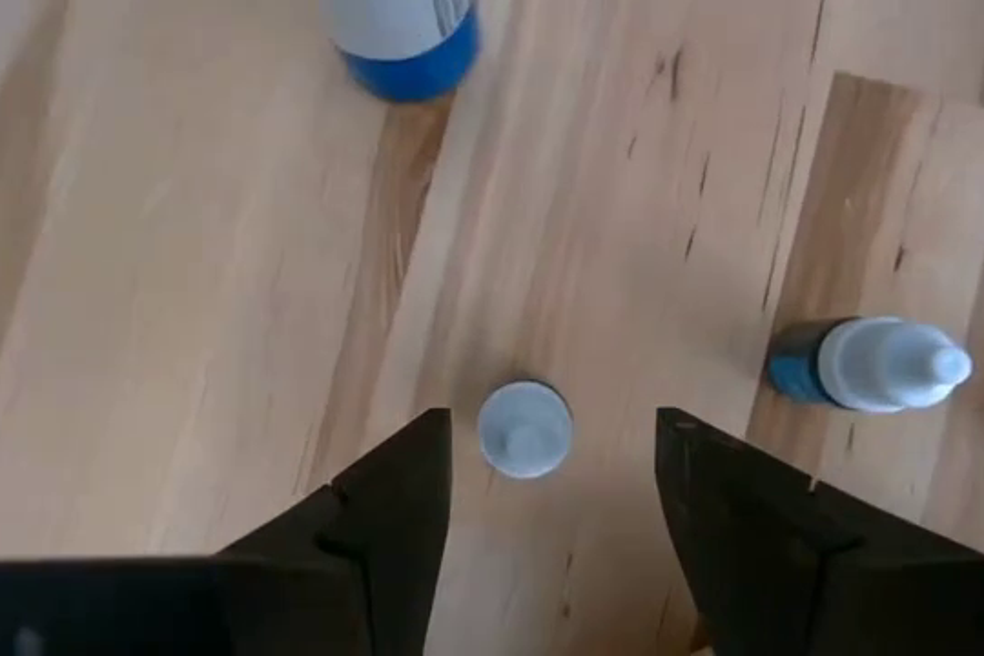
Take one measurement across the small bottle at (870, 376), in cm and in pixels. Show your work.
Actual size: about 1.7 cm
Edge pixels: (870, 317), (870, 412)
Size in the image = 412 - 317 = 95 px
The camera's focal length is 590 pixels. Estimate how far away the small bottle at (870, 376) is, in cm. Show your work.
Distance from the camera = focal length * actual size / size in the image = 590 * 1.7 / 95 = 10.6 cm
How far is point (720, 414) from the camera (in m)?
0.138
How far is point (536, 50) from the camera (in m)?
0.144
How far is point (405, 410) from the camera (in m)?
0.140
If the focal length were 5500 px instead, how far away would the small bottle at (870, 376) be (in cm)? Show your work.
Distance from the camera = focal length * actual size / size in the image = 5500 * 1.7 / 95 = 98.4 cm
